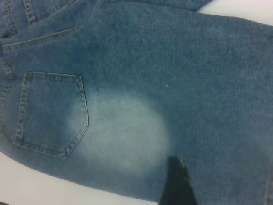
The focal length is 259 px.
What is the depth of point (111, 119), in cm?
35.2
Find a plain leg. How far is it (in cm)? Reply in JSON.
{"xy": [127, 128], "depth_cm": 33.9}
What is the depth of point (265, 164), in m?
0.266
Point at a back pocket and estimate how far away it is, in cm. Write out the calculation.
Pixel: (52, 111)
Edges: (47, 154), (60, 74)
Span in the image = √((60 − 47)² + (154 − 74)²) = 81 px
Actual span ≈ 12.4 cm
Distance = focal length × actual span ÷ span in the image = 259 × 12.4 ÷ 81 = 39.6 cm
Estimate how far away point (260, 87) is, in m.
0.278
